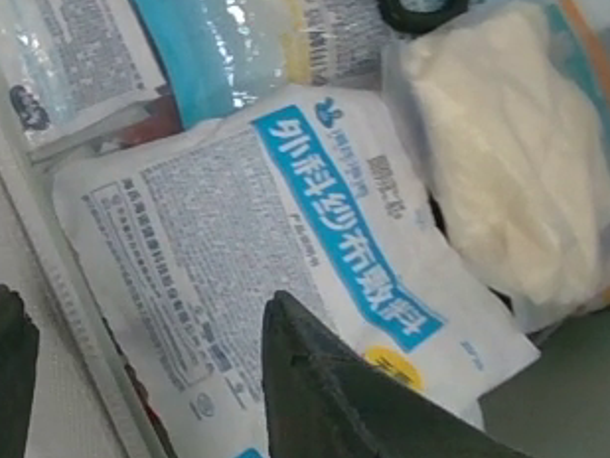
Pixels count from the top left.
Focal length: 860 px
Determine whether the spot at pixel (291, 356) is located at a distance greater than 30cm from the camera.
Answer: No.
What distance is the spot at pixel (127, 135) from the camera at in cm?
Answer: 20.1cm.
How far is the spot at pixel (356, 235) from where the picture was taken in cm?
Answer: 22.5cm.
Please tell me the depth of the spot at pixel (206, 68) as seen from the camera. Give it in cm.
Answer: 22.2cm.
